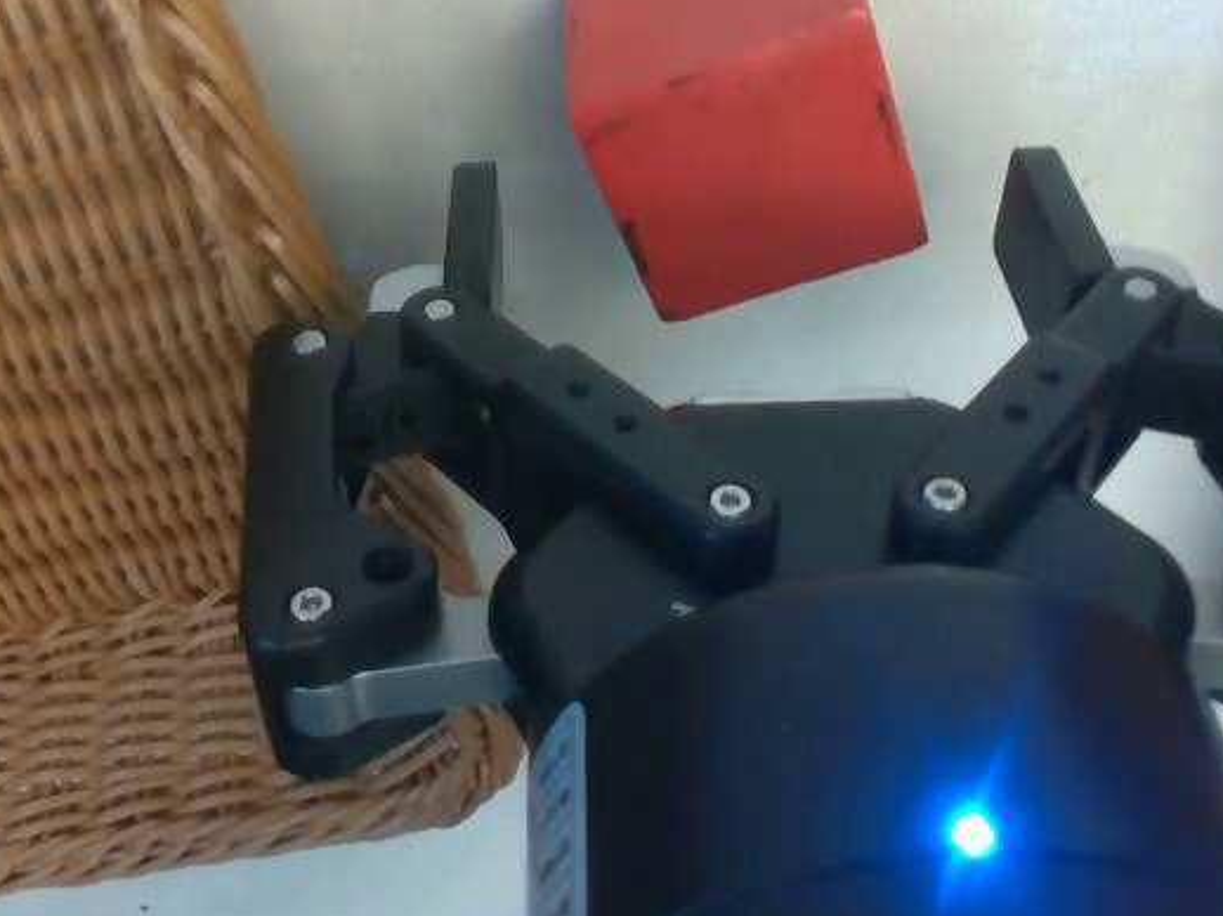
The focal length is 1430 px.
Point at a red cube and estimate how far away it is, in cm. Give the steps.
Position in the image: (742, 93)
Opposite edges: (582, 150), (883, 60)
Size in pixels = √((883 - 582)² + (150 - 60)²) = 314 px
Actual size ≈ 4.7 cm
Distance = focal length · actual size / size in pixels = 1430 · 4.7 / 314 = 21.4 cm
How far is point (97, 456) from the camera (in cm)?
32.2
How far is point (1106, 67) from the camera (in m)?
0.27
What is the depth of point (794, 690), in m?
0.11
